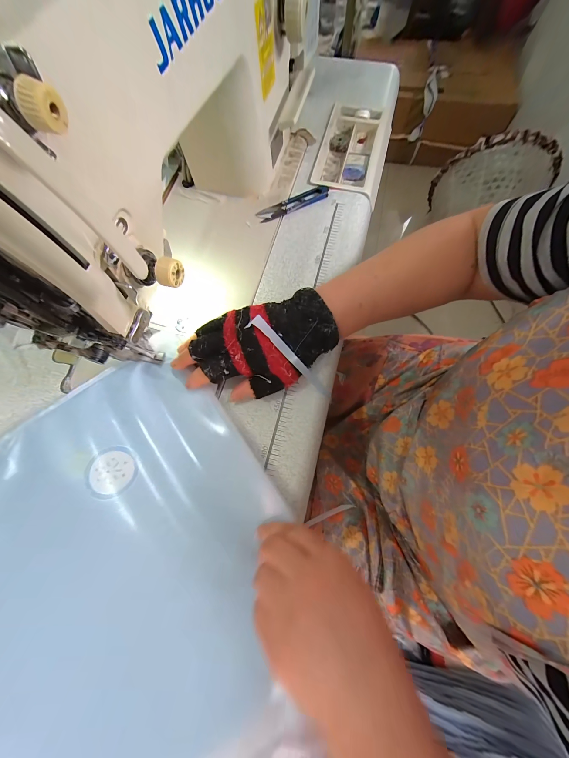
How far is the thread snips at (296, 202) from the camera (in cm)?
35.0
